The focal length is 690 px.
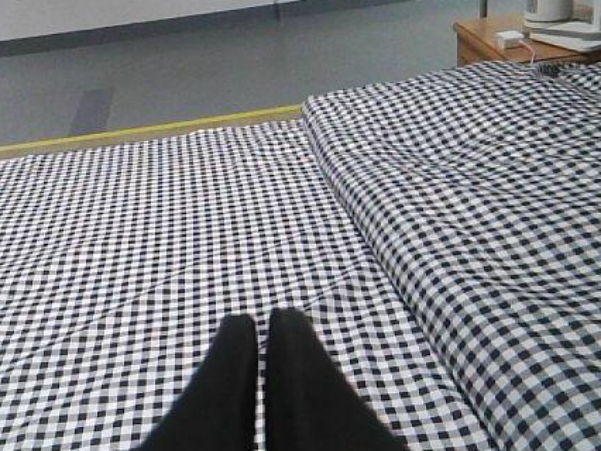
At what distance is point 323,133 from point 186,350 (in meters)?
0.581

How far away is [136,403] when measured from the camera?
77.5cm

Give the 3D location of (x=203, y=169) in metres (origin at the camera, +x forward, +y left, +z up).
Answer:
(1.314, 0.184, 0.105)

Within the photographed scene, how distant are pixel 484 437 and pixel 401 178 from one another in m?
0.463

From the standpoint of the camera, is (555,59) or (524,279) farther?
(555,59)

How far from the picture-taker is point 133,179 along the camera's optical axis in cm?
130.8

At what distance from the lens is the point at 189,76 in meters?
3.697

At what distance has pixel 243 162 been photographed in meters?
1.321

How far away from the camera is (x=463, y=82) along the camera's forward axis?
1359 millimetres

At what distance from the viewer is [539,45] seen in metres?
1.799

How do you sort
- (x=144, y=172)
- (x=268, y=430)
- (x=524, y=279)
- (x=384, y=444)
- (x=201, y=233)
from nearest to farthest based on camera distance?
(x=384, y=444)
(x=268, y=430)
(x=524, y=279)
(x=201, y=233)
(x=144, y=172)

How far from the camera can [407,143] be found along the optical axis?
1193 millimetres

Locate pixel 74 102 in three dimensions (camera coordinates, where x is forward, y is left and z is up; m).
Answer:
(3.531, 1.170, 0.637)

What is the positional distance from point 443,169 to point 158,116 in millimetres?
2340

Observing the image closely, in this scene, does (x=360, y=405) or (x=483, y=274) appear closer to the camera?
(x=360, y=405)

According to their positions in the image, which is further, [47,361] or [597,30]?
[597,30]

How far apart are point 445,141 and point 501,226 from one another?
0.312 metres

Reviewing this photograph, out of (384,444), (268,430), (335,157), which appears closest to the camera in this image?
(384,444)

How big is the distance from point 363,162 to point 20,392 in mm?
618

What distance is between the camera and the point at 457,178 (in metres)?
1.039

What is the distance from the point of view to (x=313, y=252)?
3.311ft

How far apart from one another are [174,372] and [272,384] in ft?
2.436

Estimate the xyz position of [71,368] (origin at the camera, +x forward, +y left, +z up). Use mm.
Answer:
(836, 274, -171)
